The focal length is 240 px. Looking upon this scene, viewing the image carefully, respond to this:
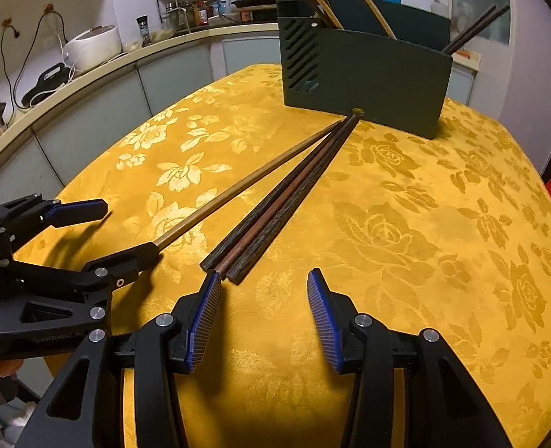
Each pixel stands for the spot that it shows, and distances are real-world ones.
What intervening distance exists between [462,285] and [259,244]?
0.467 feet

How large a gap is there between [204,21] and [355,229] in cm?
152.1

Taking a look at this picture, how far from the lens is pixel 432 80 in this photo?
0.598 feet

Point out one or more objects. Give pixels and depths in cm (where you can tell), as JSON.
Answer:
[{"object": "rice cooker", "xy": [94, 43]}, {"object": "dark chopsticks", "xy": [278, 211], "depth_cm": 16.2}]

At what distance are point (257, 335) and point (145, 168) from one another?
0.203 m

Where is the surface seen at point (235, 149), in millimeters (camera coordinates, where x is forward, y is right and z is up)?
(226, -39, 74)

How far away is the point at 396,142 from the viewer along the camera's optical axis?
23.0 cm

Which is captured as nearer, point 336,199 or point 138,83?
point 336,199

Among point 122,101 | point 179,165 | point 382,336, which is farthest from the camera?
point 122,101

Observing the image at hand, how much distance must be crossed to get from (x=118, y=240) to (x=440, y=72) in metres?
0.355

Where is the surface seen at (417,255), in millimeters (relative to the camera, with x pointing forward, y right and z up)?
(138, 96, -22)

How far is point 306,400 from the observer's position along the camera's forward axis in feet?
0.292

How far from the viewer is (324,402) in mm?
87

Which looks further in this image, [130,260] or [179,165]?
[179,165]

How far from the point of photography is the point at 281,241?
15.1 cm

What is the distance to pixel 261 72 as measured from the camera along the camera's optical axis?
1.452 feet

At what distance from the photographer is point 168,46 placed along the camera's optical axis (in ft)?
2.168

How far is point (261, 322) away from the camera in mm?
117
